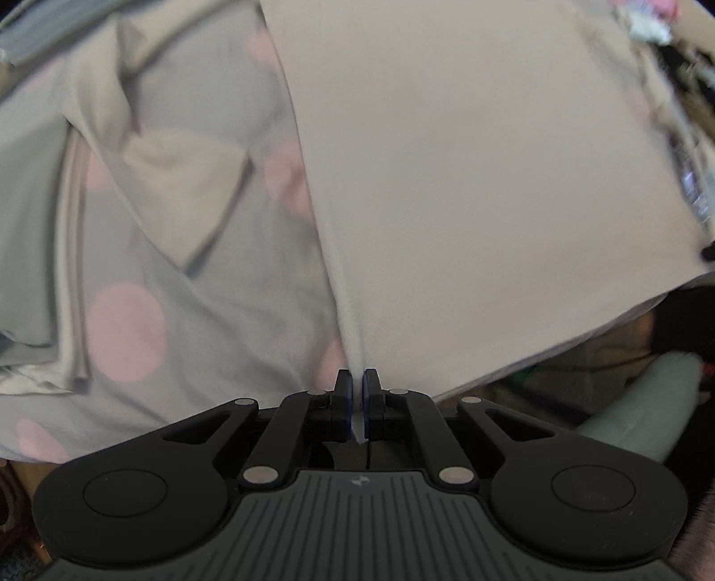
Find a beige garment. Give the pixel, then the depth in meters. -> (469, 179), 0.22 meters
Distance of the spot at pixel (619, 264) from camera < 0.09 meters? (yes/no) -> No
